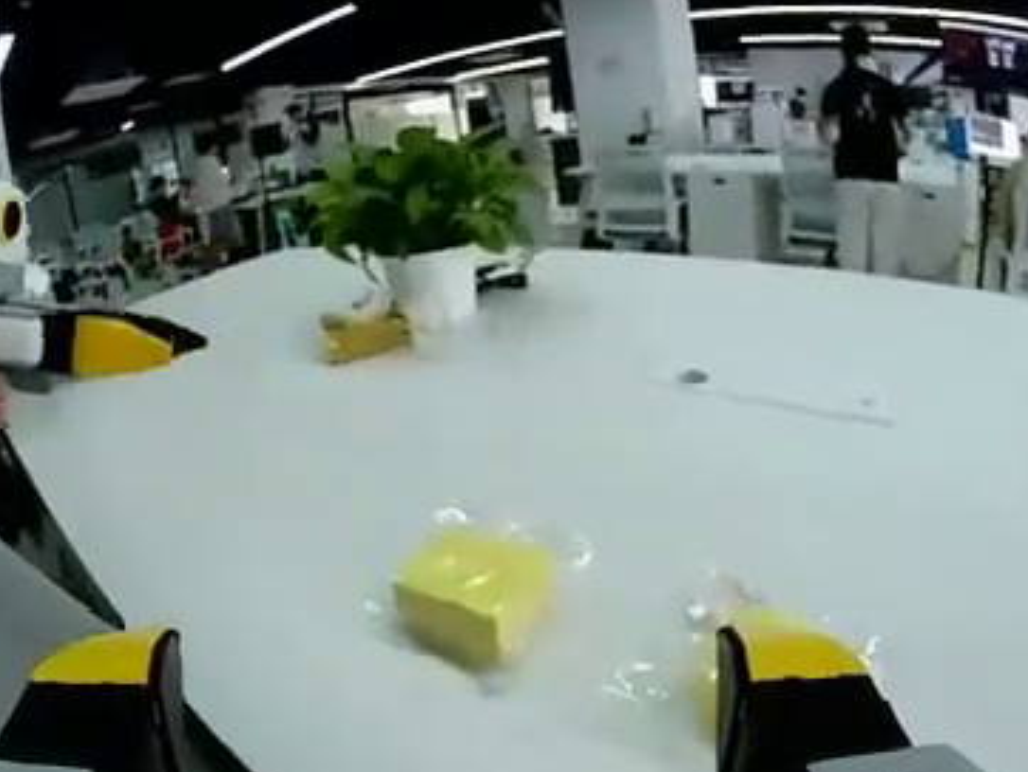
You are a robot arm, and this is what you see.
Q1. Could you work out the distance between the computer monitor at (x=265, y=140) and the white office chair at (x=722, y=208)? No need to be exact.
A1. 4.48 m

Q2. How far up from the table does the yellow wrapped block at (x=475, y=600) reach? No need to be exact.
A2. 0.04 m

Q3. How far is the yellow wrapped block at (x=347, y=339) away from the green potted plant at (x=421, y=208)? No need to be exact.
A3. 0.22 m

